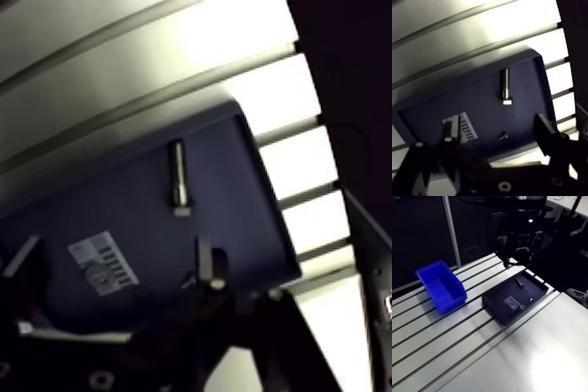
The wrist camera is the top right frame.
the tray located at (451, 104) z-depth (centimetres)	26.8
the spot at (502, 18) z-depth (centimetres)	23.0
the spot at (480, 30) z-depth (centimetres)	23.3
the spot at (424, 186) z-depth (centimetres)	10.3
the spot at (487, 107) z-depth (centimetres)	27.6
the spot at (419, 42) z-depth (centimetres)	23.0
